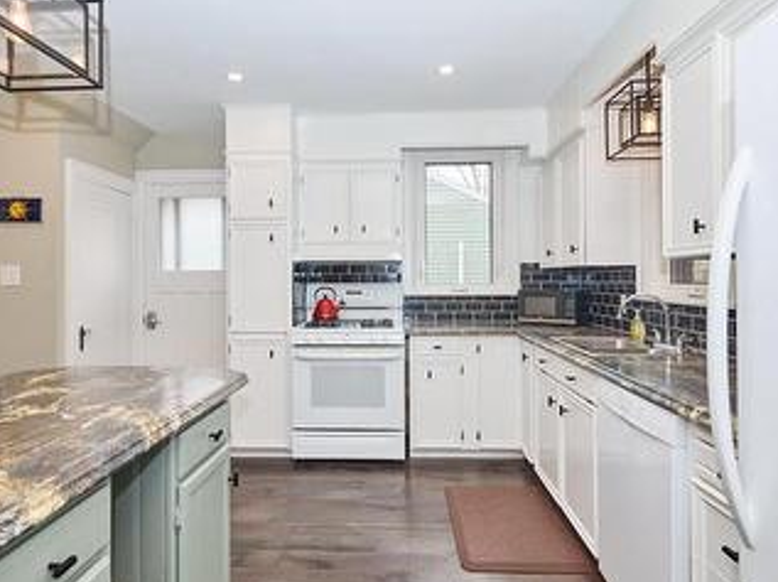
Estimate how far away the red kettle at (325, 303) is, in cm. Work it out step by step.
Edge pixels: (325, 286), (325, 326)
Actual span ≈ 31.0 cm
Span in pixels = 326 − 286 = 40 px
Focal length ≈ 540 px
Depth = focal length × actual span ÷ span in pixels = 540 × 31.0 ÷ 40 = 418.5 cm
